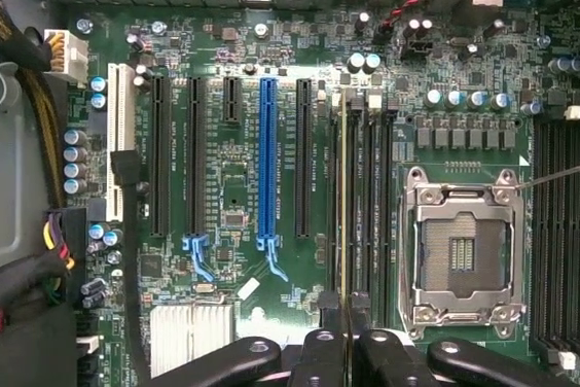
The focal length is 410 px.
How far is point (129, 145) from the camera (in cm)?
22.4
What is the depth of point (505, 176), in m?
0.243
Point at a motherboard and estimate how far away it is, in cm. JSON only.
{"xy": [326, 151], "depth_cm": 23.7}
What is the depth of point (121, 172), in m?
0.208
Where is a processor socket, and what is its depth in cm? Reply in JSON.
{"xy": [461, 244], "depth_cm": 23.9}
